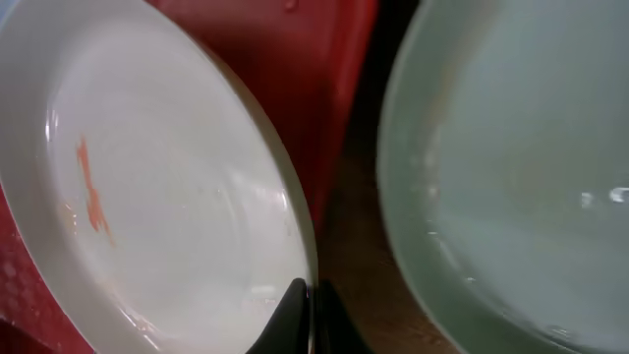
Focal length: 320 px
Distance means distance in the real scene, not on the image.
Pixel 355,239 lies at a distance from pixel 41,84 of about 14 cm.
Pixel 246,135 appears at a camera distance of 10 cm.
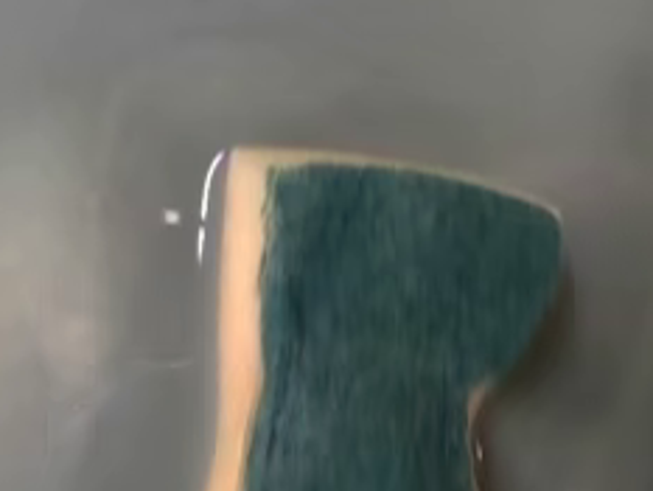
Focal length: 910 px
Pixel 245,7 lies at a distance from pixel 340,478 of about 8 cm.
Pixel 340,478 appears at a camera distance of 14 cm.
